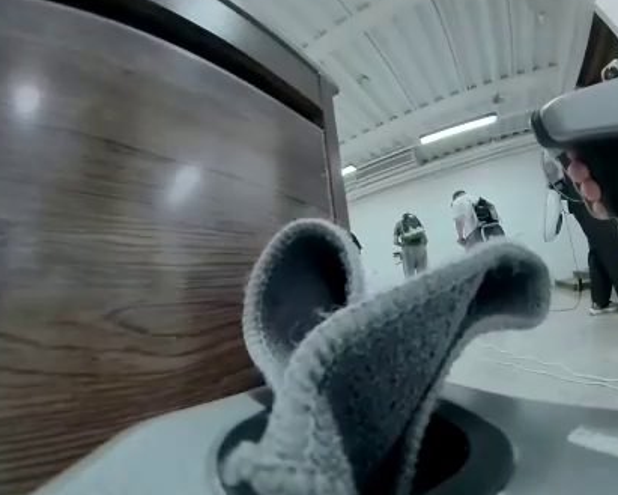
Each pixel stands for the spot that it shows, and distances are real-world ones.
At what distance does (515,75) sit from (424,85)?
1281 millimetres

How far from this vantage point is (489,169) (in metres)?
3.312

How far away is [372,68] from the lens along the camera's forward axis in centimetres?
220.5

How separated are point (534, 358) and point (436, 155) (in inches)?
172.95

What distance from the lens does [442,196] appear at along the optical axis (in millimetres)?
3909

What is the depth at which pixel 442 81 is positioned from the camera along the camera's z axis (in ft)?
7.395

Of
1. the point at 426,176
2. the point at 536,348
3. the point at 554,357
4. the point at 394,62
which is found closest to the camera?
the point at 554,357

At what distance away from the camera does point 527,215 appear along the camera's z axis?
2.820m

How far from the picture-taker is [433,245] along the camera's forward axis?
3.954 metres

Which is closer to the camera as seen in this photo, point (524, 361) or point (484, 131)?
point (524, 361)

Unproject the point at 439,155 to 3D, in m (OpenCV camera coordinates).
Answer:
(2.624, -1.953, 4.029)

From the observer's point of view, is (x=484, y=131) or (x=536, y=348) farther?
(x=484, y=131)

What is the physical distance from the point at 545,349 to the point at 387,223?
13.387 ft

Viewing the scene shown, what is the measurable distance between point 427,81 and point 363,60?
923 millimetres

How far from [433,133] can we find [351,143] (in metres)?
1.377

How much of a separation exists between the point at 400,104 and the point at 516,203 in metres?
2.669

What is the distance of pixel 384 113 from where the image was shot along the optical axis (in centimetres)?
298.8

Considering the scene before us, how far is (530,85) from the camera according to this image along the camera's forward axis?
68.62 inches

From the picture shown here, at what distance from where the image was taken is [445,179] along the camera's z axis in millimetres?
3891

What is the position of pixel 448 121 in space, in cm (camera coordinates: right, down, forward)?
(213.2, -206.9, 293.2)

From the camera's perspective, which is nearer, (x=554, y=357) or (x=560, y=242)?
(x=554, y=357)

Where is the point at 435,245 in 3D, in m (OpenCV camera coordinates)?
(2.419, -0.049, 3.939)

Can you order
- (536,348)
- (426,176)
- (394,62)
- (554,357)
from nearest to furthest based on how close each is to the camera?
(554,357), (536,348), (394,62), (426,176)
